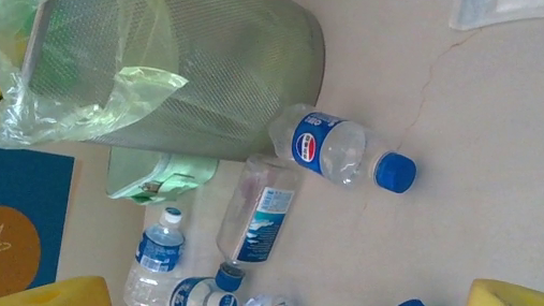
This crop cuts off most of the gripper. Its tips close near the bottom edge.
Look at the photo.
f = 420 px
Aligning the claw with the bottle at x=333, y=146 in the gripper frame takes 4cm to the right and 9cm down.
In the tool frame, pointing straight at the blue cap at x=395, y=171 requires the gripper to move down.
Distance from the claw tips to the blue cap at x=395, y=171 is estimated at 25cm.
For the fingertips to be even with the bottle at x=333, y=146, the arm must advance 25cm.
